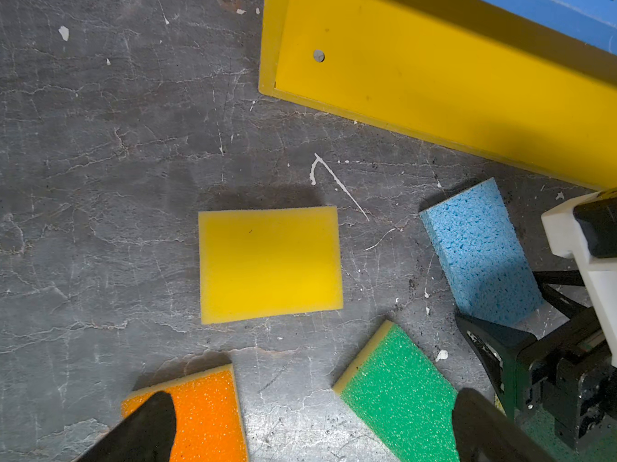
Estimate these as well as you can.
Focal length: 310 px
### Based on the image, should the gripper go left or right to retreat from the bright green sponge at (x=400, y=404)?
left

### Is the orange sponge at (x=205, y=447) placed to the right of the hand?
nope

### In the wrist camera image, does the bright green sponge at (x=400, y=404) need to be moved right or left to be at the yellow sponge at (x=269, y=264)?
left

